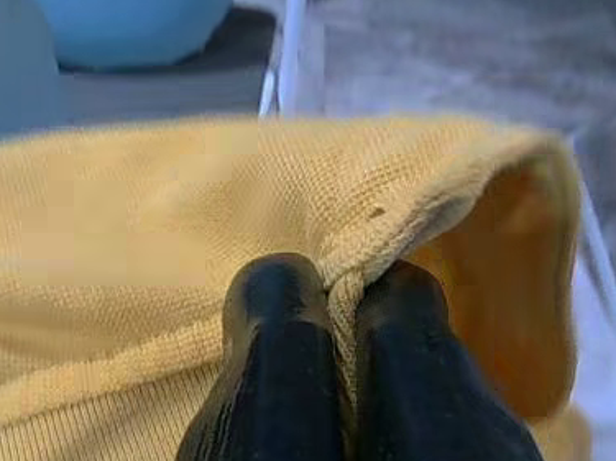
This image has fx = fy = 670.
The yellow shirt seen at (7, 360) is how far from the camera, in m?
Approximately 0.112 metres.
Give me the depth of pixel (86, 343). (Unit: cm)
11.0 centimetres or so.
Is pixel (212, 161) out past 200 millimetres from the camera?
No
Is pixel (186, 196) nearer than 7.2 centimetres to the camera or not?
No
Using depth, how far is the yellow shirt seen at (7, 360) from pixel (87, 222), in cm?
Estimated: 2.8 centimetres.
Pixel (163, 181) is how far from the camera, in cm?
I'd say 12.2 centimetres.
